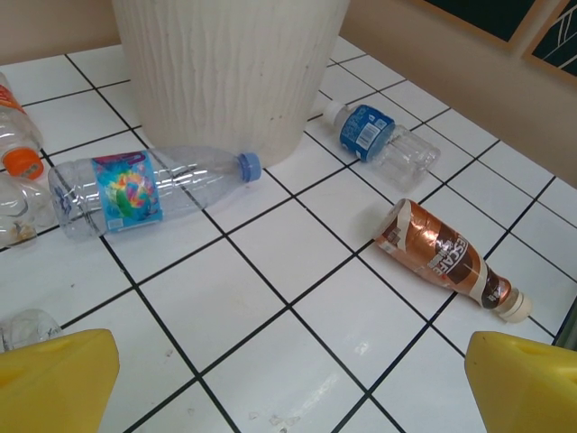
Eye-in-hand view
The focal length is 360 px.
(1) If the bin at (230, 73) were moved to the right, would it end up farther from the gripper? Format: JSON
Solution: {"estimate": false}
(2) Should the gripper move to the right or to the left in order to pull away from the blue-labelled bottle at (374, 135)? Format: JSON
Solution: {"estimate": "left"}
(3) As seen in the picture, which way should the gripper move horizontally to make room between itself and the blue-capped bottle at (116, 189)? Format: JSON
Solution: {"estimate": "right"}
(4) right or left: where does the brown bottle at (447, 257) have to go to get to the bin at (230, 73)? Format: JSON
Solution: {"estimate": "left"}
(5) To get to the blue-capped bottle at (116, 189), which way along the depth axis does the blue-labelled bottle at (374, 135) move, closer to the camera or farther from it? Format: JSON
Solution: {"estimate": "closer"}
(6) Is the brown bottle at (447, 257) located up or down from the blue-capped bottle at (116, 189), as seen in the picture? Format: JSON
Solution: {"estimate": "down"}
